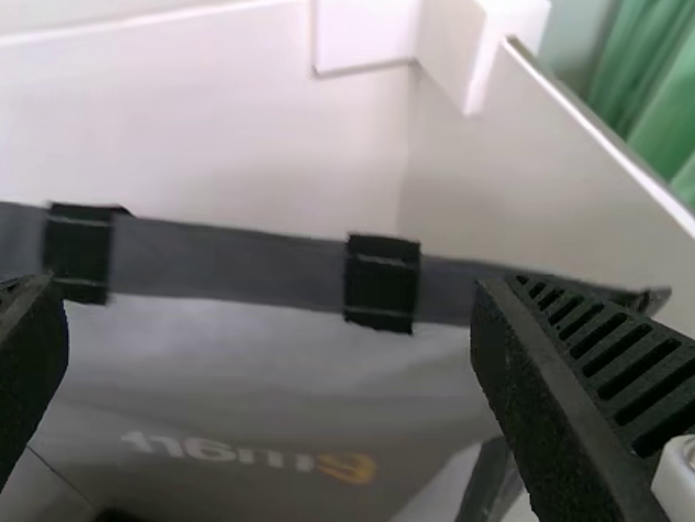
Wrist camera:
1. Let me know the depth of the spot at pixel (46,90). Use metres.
approximately 0.308 metres
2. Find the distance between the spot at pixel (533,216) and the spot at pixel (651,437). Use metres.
approximately 0.253 metres
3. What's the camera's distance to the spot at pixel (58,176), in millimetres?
approximately 350 millimetres
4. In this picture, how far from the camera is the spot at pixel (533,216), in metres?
approximately 0.315 metres
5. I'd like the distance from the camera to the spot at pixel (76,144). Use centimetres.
approximately 33.9 centimetres
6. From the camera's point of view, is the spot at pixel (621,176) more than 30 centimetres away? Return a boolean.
false
